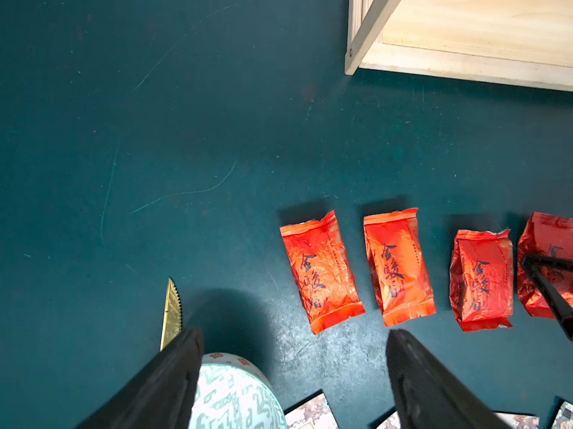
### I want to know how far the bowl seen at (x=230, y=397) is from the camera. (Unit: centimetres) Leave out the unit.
23.4

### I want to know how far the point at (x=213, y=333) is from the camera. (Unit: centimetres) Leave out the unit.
23.9

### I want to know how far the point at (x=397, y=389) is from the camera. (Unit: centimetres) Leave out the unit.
8.7

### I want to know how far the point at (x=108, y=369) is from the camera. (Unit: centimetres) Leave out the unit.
23.4

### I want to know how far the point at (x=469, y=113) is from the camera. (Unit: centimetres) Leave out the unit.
25.0

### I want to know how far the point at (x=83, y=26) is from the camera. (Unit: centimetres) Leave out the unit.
22.4

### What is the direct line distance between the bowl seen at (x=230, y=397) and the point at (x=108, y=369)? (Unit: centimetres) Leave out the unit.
11.6

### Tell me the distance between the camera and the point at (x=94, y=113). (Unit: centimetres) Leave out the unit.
22.7

